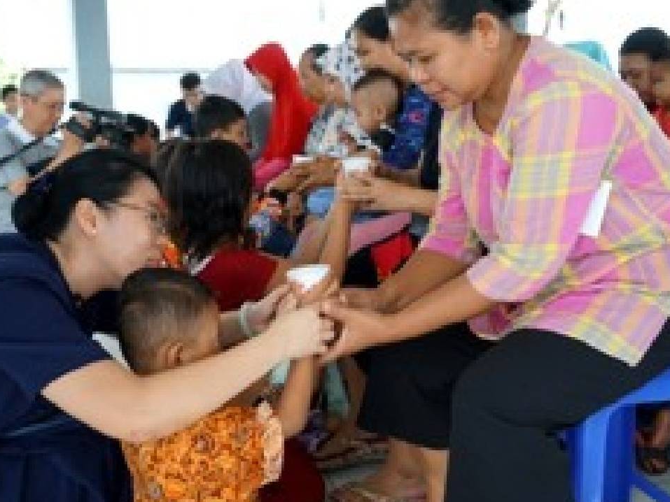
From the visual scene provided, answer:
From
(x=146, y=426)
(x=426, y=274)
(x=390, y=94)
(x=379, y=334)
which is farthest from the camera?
(x=390, y=94)

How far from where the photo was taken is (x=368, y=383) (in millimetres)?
1716

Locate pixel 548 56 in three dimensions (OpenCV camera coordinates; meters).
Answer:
(0.34, -0.31, 1.33)

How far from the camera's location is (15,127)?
394 centimetres

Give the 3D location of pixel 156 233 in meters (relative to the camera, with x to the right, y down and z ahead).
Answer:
(-0.30, -0.03, 1.40)

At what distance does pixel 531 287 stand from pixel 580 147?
226 mm

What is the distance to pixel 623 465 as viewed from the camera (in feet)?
6.19

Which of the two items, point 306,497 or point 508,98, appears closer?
point 508,98

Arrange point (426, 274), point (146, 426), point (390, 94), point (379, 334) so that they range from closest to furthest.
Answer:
point (146, 426) < point (379, 334) < point (426, 274) < point (390, 94)

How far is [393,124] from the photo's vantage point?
263cm

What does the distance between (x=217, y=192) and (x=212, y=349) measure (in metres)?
0.59

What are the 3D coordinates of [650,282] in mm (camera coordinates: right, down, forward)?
(507, 51, 1336)

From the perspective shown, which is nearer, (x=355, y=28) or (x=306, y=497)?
(x=306, y=497)

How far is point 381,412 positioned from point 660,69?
6.28 feet

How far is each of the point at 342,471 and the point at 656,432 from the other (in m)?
0.82

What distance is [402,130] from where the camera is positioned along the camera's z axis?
7.90ft

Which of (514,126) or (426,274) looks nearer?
(514,126)

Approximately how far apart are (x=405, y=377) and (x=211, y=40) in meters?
7.28

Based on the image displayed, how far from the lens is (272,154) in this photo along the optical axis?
379 cm

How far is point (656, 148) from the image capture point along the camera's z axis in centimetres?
133

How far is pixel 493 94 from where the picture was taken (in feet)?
4.61

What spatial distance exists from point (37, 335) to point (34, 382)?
6cm

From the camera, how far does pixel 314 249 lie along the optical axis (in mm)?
2102
